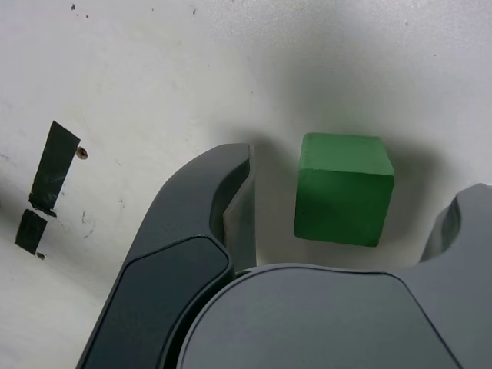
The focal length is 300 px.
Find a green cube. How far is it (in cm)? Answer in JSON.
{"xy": [346, 171], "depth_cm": 12.0}
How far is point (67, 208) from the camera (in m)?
0.229
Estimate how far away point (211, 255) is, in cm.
7.1
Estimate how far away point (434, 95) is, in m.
0.135
